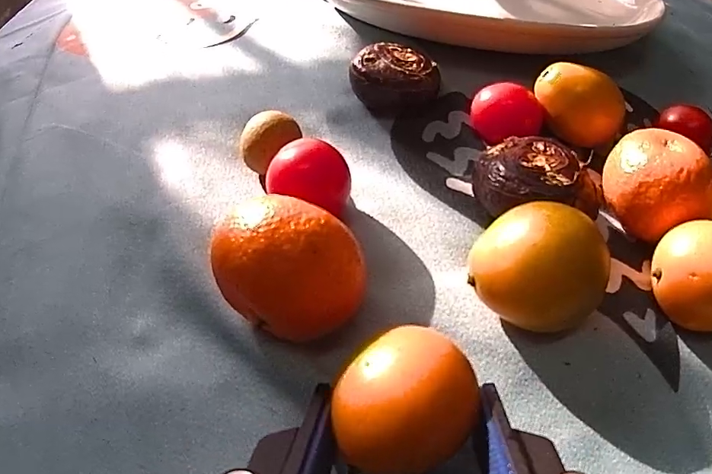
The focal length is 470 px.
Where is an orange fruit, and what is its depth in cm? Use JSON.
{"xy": [287, 265], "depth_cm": 11.4}
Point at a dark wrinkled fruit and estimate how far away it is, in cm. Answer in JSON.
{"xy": [393, 77], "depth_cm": 19.2}
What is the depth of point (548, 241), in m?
0.121
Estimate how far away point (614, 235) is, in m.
0.170
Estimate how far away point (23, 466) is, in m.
0.106
